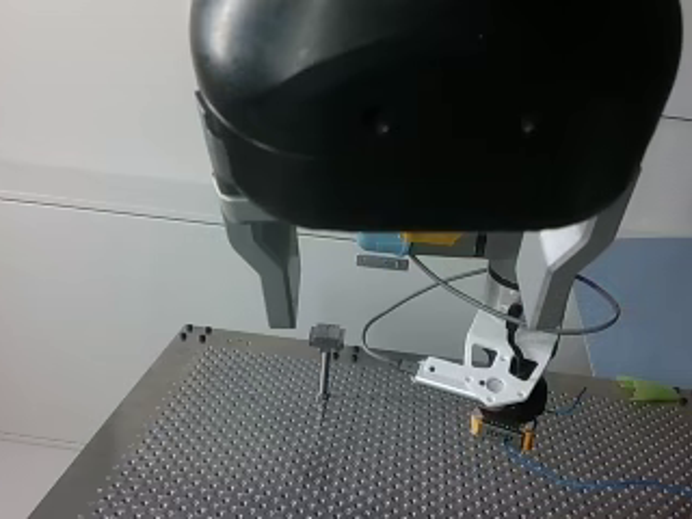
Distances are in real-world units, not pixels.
[request] how far is it point (251, 437) to point (55, 338)
Roughly is fine.
[reply] ~1.0 meters.
[request] Tell me the distance from the camera to point (115, 271). Roughly is fine.
[reply] ~1.6 meters.
[request] Let me know the depth of point (150, 148). Roughly is fine.
[reply] ~1.7 meters.
[request] i need the depth for point (113, 379)
Roughly is fine.
[reply] ~1.7 meters.
